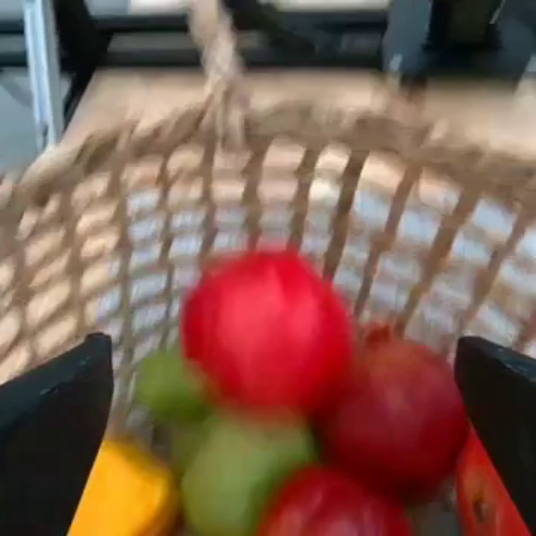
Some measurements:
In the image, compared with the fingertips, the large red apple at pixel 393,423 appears lower.
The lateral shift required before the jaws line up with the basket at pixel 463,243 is 9 cm to the right.
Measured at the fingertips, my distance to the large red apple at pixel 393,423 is 13 cm.
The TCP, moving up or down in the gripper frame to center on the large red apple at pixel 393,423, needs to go 8 cm down.
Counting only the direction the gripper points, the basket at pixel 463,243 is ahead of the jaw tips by 12 cm.
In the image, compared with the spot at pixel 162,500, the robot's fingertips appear higher.
